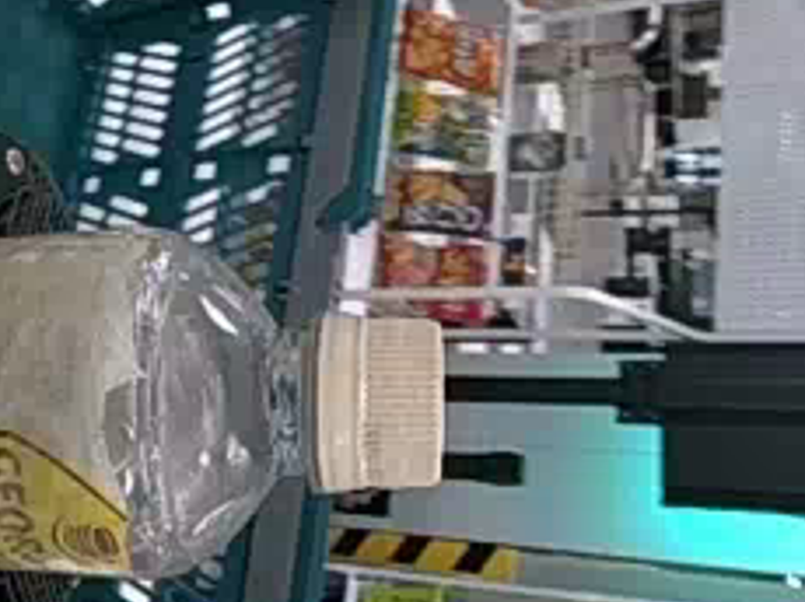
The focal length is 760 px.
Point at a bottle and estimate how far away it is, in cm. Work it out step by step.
Position in the image: (36, 404)
Edge pixels: (82, 236), (82, 572)
Apparent size = 572 - 236 = 336 px
Actual size ≈ 5.8 cm
Depth = focal length × actual size / apparent size = 760 × 5.8 / 336 = 13.1 cm
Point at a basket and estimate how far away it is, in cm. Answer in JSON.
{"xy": [155, 78], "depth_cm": 52.9}
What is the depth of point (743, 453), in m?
1.256
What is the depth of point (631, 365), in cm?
129.2
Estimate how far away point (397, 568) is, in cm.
214.4
